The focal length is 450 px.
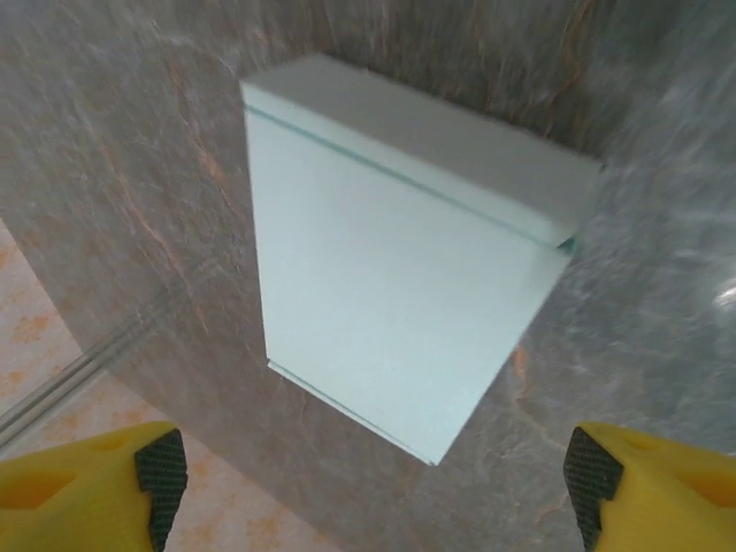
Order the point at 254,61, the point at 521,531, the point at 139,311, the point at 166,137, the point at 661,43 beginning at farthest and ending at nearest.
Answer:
the point at 139,311, the point at 521,531, the point at 166,137, the point at 254,61, the point at 661,43

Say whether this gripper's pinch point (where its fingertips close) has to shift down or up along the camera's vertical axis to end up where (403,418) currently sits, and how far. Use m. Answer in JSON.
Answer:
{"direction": "down", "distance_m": 0.028}

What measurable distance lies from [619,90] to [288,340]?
15.6 centimetres

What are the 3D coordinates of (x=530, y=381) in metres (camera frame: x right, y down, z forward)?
(0.072, 0.050, 0.205)

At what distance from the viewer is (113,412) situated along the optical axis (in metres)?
0.733

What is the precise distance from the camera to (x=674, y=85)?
11.1cm

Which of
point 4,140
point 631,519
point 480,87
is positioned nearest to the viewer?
point 631,519

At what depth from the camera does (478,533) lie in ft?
1.100

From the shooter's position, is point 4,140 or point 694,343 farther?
point 4,140

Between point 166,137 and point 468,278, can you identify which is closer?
point 468,278

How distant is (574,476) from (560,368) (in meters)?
0.108

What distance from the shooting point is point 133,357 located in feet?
1.843

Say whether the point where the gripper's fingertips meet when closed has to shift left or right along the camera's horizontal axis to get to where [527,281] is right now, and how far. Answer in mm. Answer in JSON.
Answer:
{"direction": "right", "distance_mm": 40}

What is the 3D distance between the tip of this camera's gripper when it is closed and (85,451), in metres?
0.052

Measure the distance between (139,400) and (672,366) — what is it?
2.604ft

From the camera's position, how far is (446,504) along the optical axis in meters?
0.334

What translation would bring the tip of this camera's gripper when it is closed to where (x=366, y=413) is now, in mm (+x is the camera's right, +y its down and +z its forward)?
(-3, 31, 116)

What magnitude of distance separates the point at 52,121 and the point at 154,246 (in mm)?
103

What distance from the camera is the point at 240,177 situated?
0.226 metres

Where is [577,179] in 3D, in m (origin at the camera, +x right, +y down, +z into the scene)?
(0.056, -0.025, 0.122)

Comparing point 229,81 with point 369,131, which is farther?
point 229,81

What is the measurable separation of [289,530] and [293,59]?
2.259 feet

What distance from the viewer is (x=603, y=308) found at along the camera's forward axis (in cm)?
16.2

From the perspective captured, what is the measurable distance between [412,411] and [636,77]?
0.457 ft

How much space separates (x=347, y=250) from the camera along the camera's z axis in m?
0.145

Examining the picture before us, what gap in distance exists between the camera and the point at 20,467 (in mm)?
71

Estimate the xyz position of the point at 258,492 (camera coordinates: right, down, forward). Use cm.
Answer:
(-17.7, 34.0, 68.9)
